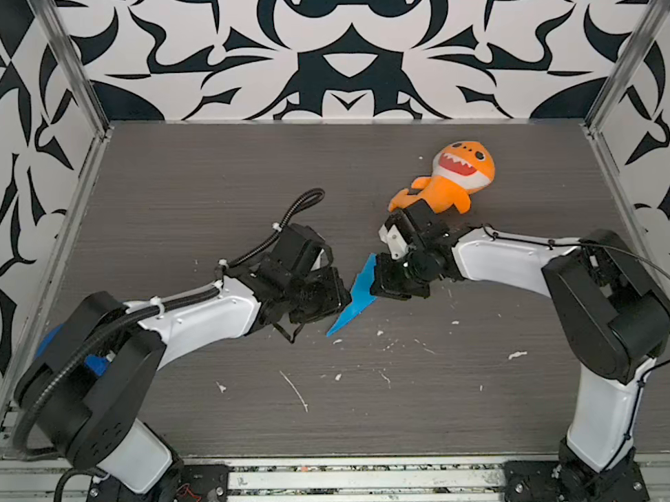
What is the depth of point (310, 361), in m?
0.887
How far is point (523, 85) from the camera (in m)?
1.214
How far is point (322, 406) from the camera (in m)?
0.840
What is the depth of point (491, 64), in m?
1.179
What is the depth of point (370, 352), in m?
0.897
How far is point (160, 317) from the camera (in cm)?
50.9
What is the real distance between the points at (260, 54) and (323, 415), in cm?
73.6
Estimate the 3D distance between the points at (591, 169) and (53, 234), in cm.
120.2
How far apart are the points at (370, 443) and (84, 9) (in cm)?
96.2
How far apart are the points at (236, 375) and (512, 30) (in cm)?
87.6
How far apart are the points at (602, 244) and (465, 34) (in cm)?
67.9
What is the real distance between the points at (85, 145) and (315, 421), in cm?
84.8
